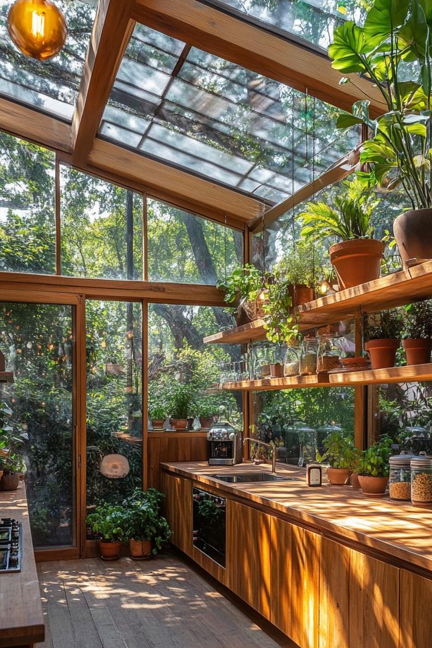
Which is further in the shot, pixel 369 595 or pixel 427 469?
pixel 427 469

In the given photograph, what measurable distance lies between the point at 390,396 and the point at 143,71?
2822mm

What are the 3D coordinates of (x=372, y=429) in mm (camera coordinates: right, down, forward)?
(968, 653, 3881)

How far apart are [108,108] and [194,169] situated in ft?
3.05

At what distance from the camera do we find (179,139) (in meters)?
5.29

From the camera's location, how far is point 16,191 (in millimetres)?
5694

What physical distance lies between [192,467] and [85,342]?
4.93ft

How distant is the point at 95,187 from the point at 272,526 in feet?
12.2

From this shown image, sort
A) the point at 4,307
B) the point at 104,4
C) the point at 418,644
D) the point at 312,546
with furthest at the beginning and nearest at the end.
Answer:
the point at 4,307
the point at 104,4
the point at 312,546
the point at 418,644

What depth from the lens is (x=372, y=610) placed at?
8.01ft

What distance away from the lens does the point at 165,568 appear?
5.17 meters

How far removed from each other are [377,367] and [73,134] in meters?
3.65

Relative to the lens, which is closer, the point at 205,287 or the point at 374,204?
the point at 374,204

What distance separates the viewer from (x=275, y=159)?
5.01m

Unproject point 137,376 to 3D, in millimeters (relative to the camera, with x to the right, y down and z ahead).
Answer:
(-732, 487, 5897)

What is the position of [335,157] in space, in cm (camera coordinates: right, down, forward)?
(83, -115, 443)

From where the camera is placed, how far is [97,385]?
578cm

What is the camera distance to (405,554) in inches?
87.4

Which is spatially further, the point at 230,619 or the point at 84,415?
the point at 84,415

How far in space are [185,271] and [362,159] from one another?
315cm

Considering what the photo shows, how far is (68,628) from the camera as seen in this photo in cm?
381

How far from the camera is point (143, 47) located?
4.32 metres

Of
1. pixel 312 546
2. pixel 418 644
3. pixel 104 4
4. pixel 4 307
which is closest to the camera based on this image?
pixel 418 644
